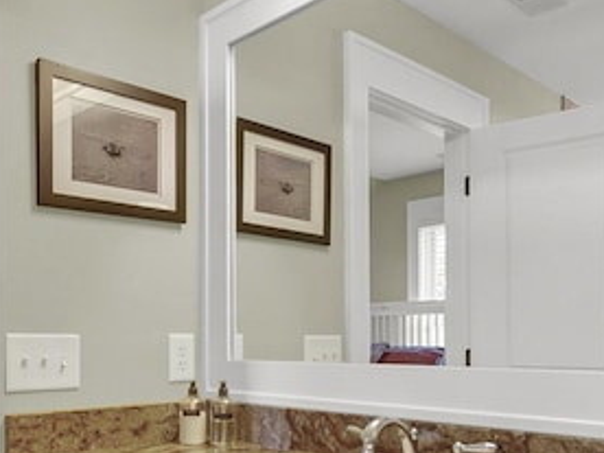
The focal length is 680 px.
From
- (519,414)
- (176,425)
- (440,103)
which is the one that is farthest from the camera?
(176,425)

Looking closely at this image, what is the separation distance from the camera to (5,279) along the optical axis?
4.82 ft

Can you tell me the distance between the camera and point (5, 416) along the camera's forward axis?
1413 mm

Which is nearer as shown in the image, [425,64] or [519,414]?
[519,414]

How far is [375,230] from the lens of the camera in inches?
60.9

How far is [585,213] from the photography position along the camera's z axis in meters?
1.18

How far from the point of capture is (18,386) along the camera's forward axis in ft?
4.72

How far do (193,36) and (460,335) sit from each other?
1119mm

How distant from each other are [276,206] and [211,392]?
525 mm

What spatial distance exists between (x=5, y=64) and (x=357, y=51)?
30.8 inches

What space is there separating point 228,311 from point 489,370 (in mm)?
751

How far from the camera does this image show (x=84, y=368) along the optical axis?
1.56m

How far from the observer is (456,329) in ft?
4.39

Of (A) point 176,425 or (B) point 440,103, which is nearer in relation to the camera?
(B) point 440,103

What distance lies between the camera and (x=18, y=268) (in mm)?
1496

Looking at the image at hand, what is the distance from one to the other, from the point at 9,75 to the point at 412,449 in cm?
118

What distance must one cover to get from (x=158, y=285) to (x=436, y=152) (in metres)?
0.77

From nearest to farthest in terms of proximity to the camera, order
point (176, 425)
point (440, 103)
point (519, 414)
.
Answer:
1. point (519, 414)
2. point (440, 103)
3. point (176, 425)

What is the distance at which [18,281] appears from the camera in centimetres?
149

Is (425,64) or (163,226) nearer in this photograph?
(425,64)

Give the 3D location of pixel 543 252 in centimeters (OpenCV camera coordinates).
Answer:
(43, 5, 123)

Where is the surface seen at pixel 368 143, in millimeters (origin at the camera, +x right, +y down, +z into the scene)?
(148, -180, 1589)

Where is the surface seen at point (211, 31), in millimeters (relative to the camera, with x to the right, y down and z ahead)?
(-249, -513, 1916)
